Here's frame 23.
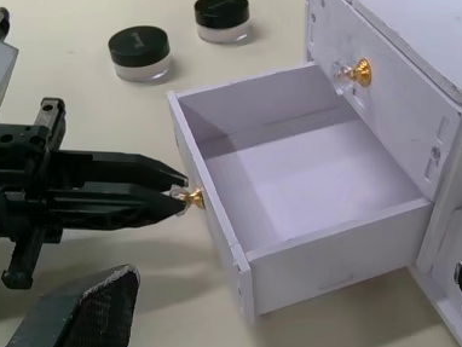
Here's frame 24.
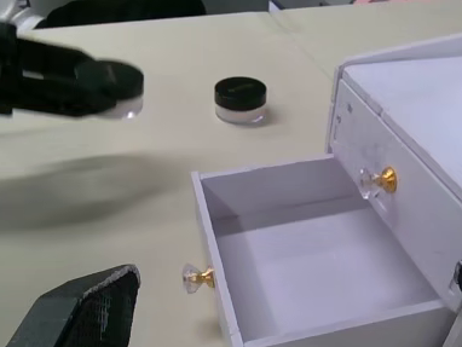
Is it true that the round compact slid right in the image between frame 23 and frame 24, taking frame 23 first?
yes
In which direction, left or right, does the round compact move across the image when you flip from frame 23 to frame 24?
right
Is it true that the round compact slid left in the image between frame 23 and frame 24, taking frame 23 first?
no
